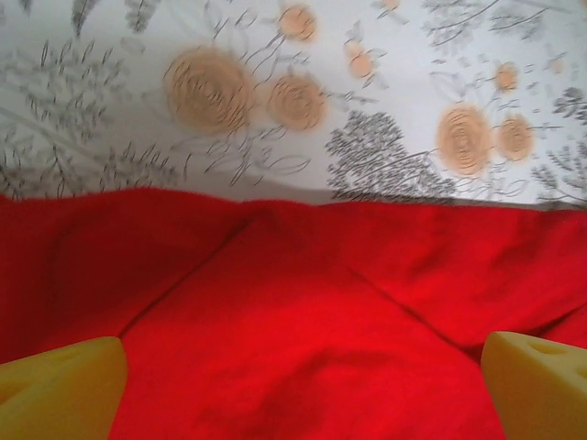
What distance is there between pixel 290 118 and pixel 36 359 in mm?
136

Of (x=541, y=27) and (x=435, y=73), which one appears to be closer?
(x=435, y=73)

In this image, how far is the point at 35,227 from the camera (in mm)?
115

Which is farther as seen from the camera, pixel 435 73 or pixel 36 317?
pixel 435 73

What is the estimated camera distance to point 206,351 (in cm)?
14.0

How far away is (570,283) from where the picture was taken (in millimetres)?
216

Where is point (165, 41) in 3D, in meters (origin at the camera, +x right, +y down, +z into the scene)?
(-0.057, -0.078, 0.154)

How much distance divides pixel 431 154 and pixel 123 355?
179mm

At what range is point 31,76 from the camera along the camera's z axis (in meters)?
0.137

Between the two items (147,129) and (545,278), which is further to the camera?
(545,278)

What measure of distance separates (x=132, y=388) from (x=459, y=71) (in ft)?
0.758

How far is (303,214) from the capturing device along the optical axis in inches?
5.99

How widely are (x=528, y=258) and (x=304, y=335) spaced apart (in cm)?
14.2

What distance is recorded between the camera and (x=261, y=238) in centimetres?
14.1

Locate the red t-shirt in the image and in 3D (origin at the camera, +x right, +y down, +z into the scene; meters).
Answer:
(304, 339), at (0.003, 0.051, 0.154)

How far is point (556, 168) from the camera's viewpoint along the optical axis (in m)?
0.237

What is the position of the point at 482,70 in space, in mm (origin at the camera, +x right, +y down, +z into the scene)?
(113, -92, 215)

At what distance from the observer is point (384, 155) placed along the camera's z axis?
0.191 meters
